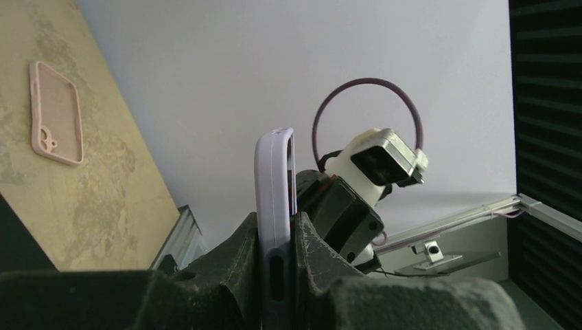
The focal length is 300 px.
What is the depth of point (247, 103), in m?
0.72
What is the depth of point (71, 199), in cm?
41.9
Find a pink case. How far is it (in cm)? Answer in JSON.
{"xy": [57, 132], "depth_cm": 42.7}
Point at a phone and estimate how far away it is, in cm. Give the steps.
Pixel: (275, 190)
Endpoints: (258, 230), (292, 228)
Apparent span = √((292 − 258)² + (230 − 228)²) = 34 px
True span ≈ 1.2 cm
Depth = focal length × true span / apparent span = 300 × 1.2 / 34 = 10.6 cm
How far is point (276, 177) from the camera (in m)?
0.11
